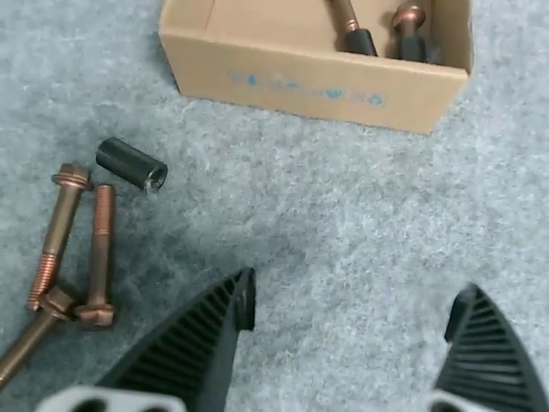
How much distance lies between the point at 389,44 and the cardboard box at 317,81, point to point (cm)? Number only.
8.3
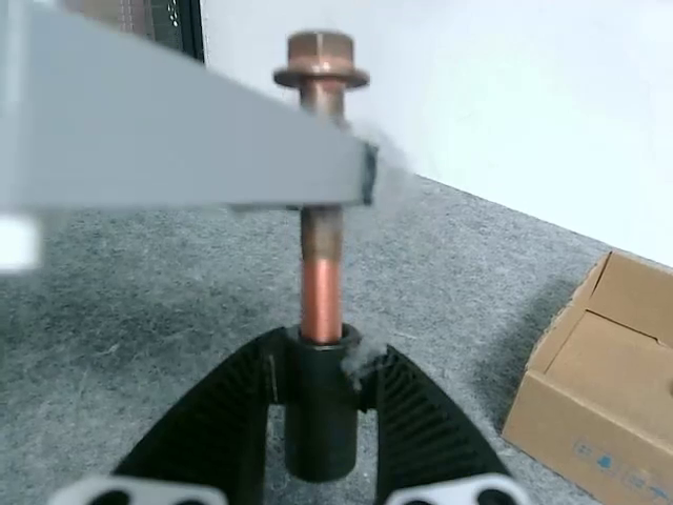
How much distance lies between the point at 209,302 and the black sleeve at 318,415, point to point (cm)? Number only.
23.7
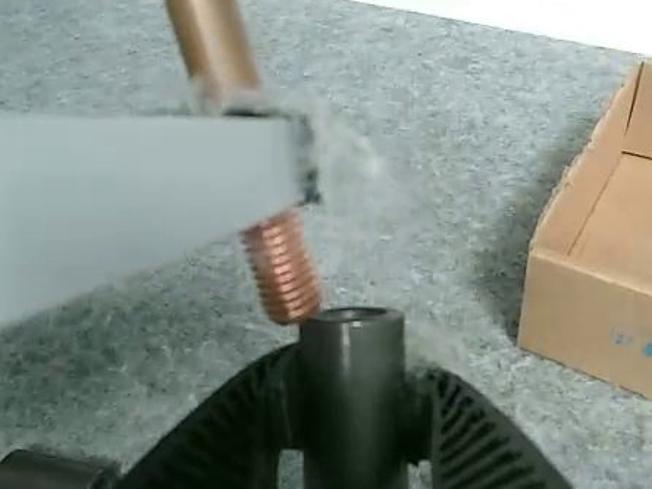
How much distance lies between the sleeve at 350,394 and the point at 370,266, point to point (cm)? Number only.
18.9
